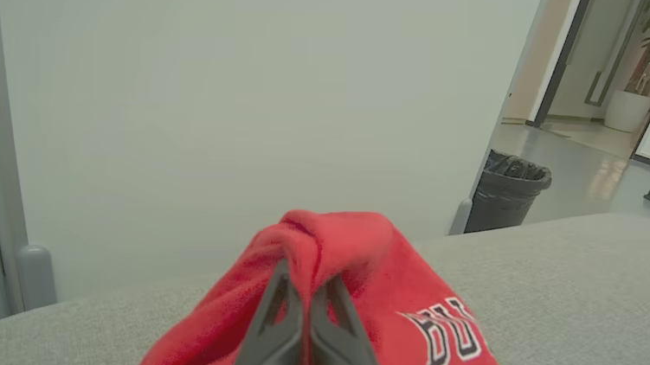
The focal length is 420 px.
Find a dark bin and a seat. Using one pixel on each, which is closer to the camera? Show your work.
Dark bin: at (507, 187), depth: about 105.5 cm
Seat: at (645, 342), depth: about 36.0 cm
Comparison: 36.0 < 105.5
Closer: seat
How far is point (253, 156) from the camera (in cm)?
70.1
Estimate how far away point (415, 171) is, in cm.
91.8
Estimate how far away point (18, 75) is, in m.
0.496
